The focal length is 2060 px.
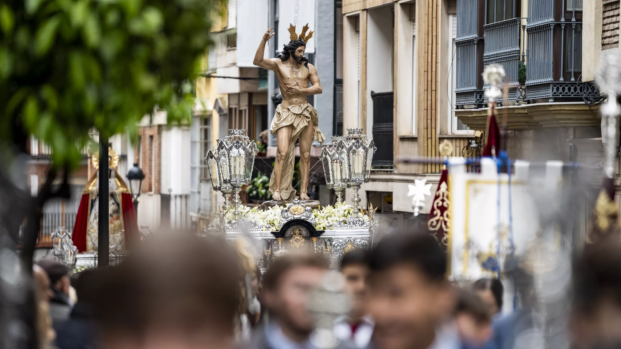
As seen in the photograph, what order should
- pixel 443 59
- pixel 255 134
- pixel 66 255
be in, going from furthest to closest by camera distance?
1. pixel 255 134
2. pixel 443 59
3. pixel 66 255

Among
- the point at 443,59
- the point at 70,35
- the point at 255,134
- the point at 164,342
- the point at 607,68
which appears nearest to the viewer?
the point at 164,342

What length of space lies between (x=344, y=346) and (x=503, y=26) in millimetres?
30784

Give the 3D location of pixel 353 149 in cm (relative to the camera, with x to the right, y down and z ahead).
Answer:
(60, -35, 2887)

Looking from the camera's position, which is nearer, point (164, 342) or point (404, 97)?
point (164, 342)

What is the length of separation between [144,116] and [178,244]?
2610mm

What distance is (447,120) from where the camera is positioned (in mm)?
45438

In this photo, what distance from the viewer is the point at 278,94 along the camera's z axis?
55592mm

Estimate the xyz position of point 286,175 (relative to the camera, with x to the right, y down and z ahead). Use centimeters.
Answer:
(-35, 1, 2941)

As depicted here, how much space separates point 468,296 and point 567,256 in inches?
24.8

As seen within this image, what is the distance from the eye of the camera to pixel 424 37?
4497 centimetres

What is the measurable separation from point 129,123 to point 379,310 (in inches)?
51.7

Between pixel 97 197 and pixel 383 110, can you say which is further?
pixel 383 110

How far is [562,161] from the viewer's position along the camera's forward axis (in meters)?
15.3

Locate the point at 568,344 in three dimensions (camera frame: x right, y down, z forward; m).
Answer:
(1.04, 0.69, 8.29)

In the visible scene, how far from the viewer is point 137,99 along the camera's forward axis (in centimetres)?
759

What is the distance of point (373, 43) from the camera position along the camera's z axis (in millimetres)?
49905

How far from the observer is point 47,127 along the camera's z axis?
7218mm

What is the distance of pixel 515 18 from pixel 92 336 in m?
30.5

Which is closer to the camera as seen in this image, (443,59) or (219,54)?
(443,59)

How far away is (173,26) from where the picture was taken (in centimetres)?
787

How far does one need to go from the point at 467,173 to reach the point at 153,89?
276 inches

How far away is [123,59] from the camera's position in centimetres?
736
